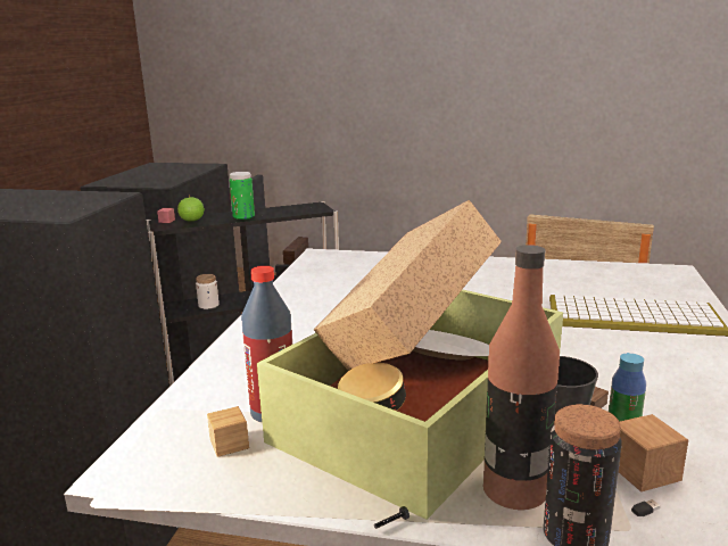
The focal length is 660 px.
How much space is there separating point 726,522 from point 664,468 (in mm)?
81

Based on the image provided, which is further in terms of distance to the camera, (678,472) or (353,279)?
(353,279)

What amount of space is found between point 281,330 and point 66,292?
0.900m

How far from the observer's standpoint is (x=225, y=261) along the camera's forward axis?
269.1cm

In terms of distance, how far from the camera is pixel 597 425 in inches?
25.48

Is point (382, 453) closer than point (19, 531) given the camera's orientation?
Yes

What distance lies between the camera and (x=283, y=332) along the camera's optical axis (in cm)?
89.8

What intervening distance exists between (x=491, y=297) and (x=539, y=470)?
35.7 cm

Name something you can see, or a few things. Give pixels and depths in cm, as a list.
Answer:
- cube (228,431): 85.4 cm
- bottle (628,388): 85.6 cm

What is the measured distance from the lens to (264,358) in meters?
0.898

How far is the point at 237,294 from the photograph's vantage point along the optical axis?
2.349 meters

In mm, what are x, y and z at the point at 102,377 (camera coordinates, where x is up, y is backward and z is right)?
(-263, -1656, -660)

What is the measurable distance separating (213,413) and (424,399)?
284 mm

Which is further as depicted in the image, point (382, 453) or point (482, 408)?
point (482, 408)

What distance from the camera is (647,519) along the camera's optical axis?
0.731 meters

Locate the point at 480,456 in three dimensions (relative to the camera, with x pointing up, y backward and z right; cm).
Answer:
(-23.3, -82.9, 14.8)

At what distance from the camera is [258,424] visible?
0.930 meters

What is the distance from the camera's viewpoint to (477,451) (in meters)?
0.817
